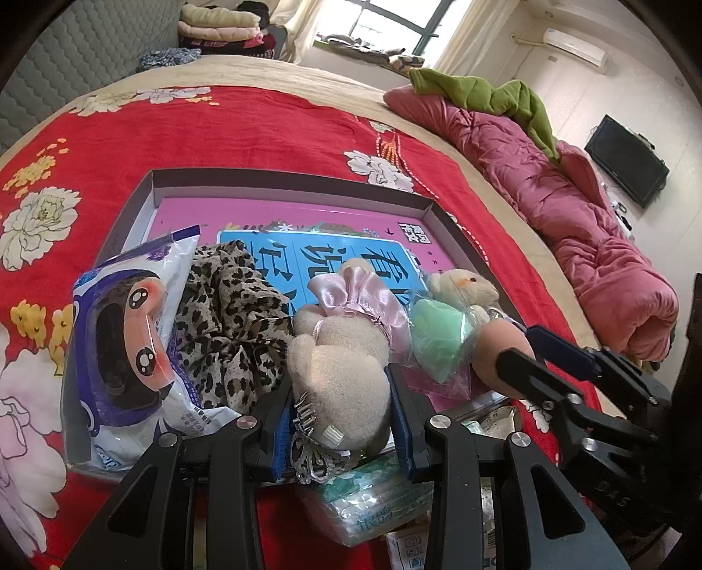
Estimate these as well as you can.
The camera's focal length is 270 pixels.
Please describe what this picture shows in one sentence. A black gripper is positioned around a beige plush toy in a box of assorted items, which rests on a red floral bedspread in a bedroom.
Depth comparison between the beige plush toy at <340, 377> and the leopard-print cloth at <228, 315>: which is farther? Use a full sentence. Between the beige plush toy at <340, 377> and the leopard-print cloth at <228, 315>, the object deeper in the scene is the leopard-print cloth.
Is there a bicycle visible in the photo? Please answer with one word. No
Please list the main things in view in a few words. Plush toys, leopard-print fabric, packets, box, gripper, bedding, television
